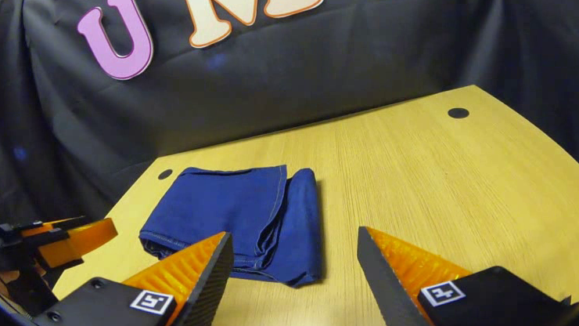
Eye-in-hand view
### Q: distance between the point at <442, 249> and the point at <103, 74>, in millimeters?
About 1022 millimeters apart.

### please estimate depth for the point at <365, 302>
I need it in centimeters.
27 centimeters from the camera.

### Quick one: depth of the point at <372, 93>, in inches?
I'd estimate 26 inches.

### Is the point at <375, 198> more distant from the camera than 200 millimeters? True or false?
True.

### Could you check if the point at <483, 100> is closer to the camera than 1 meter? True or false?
True.

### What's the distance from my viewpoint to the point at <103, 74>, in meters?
Depth: 0.62 meters.

